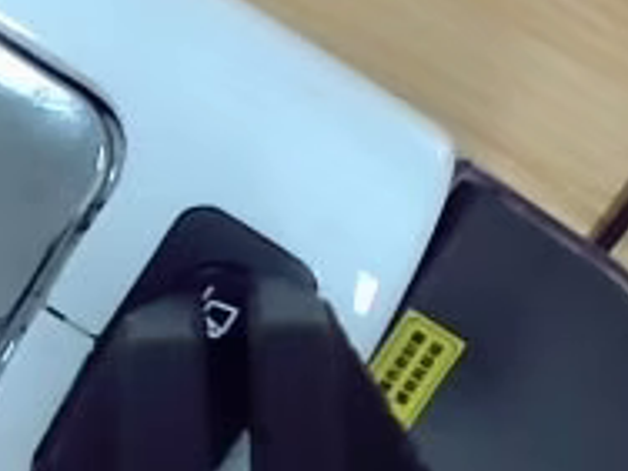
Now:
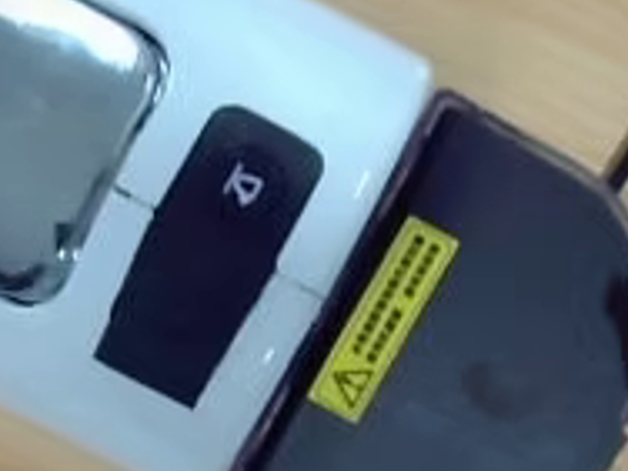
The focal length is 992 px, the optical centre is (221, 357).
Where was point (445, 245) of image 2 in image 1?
[450, 345]
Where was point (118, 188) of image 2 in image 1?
[51, 308]
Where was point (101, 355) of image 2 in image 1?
out of view
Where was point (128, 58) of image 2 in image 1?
[72, 135]
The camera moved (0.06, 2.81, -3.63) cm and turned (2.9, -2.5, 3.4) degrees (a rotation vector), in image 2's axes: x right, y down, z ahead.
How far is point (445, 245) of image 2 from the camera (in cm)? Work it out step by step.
Match in image 1: (450, 345)
Lens distortion: small
With the camera's turn undone = (450, 345) rotated by (-2.9, 2.5, -3.4) degrees = (497, 380)
Shift in y = 380 − 245 = 135 px
Pixels from centre = 380 − 357 = 23 px
Depth = (focal length × move down − pixels from centre × move ahead) ÷ shift = (992 × 2.81 − 23 × (-3.63)) ÷ 135 = (2787.52 − (-83.49)) ÷ 135 = 2871.01 ÷ 135 = 21.3 cm
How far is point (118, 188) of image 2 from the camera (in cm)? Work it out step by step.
Match in image 1: (51, 308)
Lens distortion: small
With the camera's turn undone = (51, 308) rotated by (-2.9, 2.5, -3.4) degrees = (94, 367)
Shift in y = 367 − 188 = 179 px
Pixels from centre = 367 − 357 = 10 px
Depth = (focal length × move down − pixels from centre × move ahead) ÷ shift = (992 × 2.81 − 10 × (-3.63)) ÷ 179 = (2787.52 − (-36.3)) ÷ 179 = 2823.82 ÷ 179 = 15.8 cm
